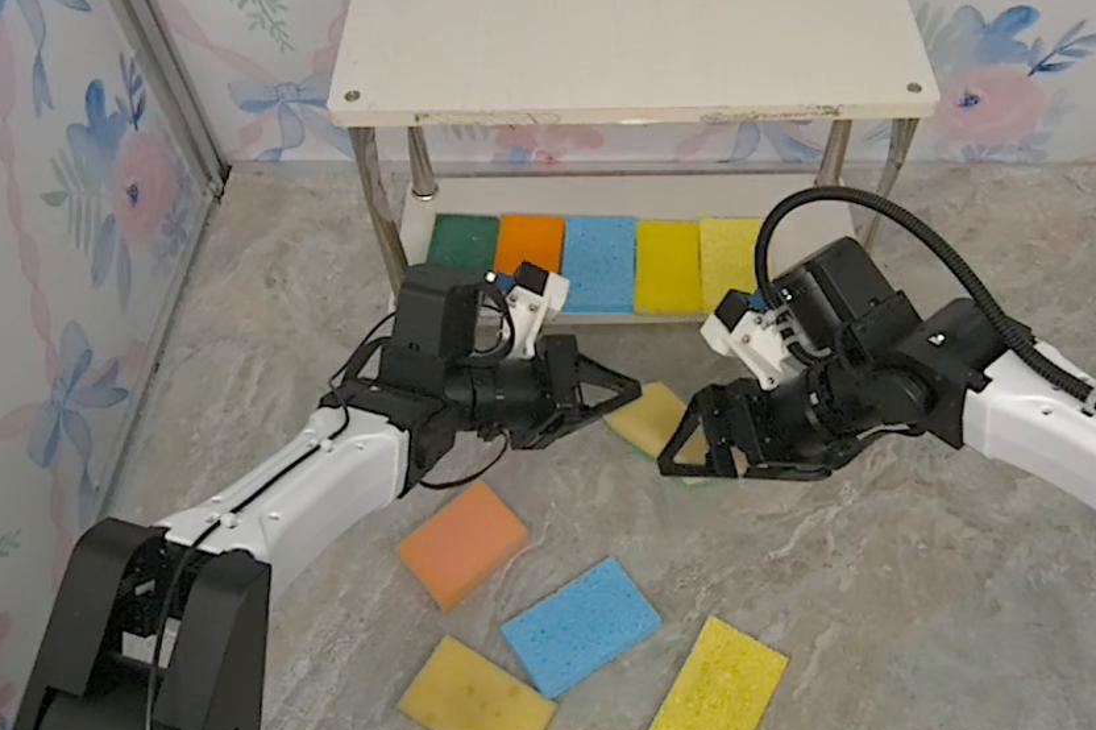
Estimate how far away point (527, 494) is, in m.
0.959
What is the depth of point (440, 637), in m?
0.858
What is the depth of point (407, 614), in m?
0.883
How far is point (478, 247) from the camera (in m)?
1.045
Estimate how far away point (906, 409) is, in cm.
59.6
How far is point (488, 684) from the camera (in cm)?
82.7
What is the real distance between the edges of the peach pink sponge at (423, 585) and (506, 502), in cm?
10.3
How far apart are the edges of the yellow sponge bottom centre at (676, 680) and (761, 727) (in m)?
0.079
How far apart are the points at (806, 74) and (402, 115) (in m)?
0.334
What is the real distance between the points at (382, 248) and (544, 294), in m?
0.202
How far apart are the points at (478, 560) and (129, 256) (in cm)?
53.6
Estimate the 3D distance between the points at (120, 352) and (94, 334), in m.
0.078
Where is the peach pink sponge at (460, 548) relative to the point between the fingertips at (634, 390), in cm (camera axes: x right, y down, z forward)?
-16.0, 15.4, 6.6
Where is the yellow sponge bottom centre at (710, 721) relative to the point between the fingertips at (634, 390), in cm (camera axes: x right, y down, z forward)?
6.3, 27.0, -2.8
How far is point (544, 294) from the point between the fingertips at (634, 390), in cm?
11.3
